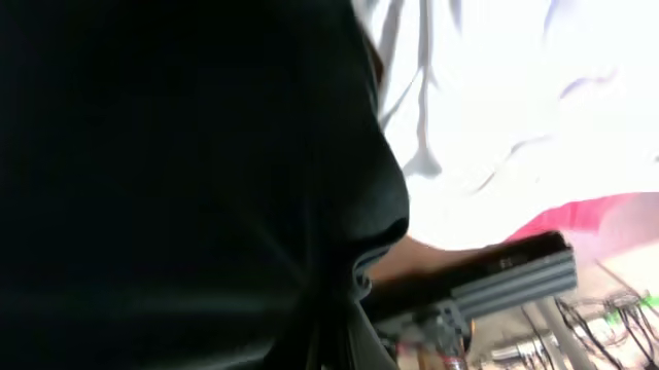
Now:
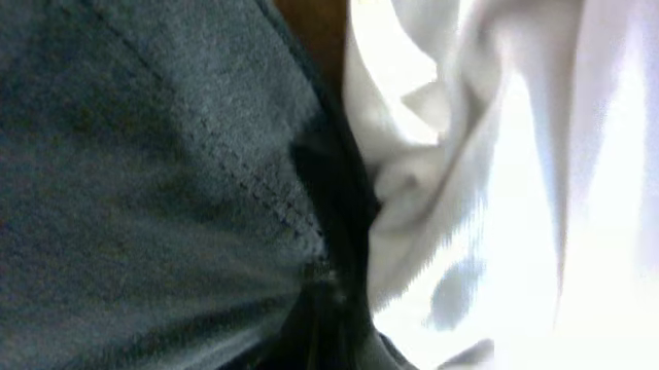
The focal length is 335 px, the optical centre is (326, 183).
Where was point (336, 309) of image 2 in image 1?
on the gripper
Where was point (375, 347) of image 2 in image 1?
on the gripper
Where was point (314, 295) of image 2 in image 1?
on the gripper
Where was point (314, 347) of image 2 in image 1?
on the gripper
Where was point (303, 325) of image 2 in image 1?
on the gripper
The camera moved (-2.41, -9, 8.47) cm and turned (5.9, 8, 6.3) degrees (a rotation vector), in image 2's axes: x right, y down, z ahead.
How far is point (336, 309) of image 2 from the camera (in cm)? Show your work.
Same point in image 1: it moves with the camera, so can't triangulate
Estimated depth: about 8.0 cm
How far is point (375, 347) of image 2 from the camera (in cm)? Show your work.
Same point in image 1: it moves with the camera, so can't triangulate
Estimated depth: about 6.1 cm
